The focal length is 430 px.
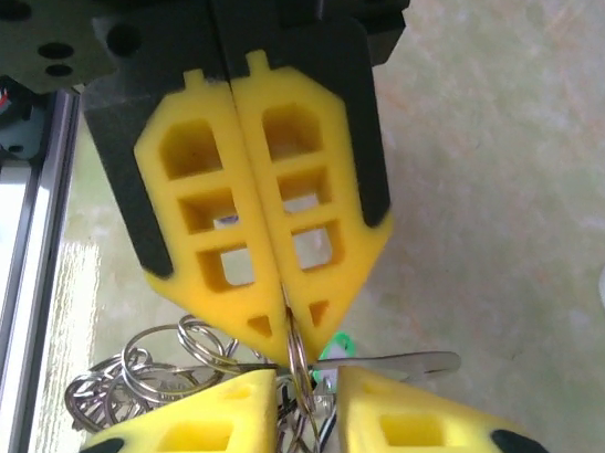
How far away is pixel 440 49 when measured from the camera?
0.456 m

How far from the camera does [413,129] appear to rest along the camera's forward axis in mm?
404

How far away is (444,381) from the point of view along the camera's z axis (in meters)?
0.311

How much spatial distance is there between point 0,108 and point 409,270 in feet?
1.151

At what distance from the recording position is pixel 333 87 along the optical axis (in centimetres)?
7.9

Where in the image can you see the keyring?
[294, 344]

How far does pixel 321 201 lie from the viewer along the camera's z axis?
0.302ft

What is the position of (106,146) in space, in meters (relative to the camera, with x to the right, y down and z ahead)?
(-0.035, -0.015, 0.077)

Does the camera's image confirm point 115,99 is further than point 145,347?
No

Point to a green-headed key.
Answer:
(337, 344)

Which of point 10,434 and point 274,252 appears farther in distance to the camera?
point 10,434

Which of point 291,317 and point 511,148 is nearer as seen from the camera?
point 291,317

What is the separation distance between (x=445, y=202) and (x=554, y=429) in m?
0.188

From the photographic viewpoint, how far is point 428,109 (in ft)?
1.370

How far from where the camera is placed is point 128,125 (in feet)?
0.252

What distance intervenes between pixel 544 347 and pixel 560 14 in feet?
1.346

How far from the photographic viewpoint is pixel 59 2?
73mm

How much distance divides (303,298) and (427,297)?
26.8 cm

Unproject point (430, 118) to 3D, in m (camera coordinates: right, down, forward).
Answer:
(0.124, -0.104, 0.413)
